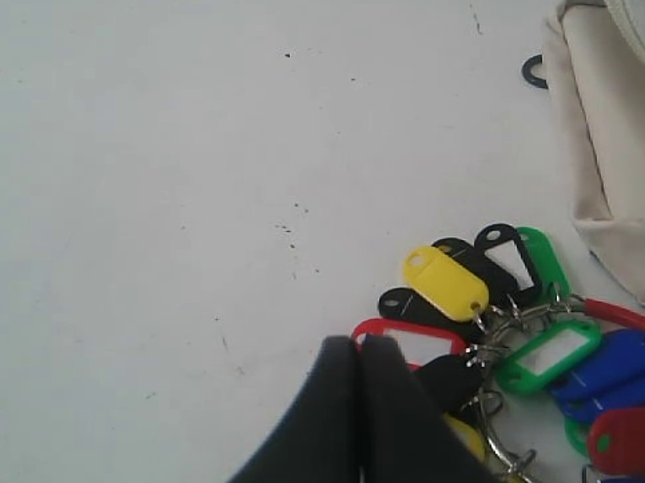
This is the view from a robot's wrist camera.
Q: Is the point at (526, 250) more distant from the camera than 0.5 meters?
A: nope
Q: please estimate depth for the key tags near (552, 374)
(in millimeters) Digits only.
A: 249
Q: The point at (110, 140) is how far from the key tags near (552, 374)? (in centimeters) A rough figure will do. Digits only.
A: 27
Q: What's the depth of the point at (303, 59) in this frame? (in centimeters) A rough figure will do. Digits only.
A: 43
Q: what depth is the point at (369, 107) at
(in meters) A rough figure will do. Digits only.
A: 0.39
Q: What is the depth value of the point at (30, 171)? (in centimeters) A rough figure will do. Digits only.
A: 37
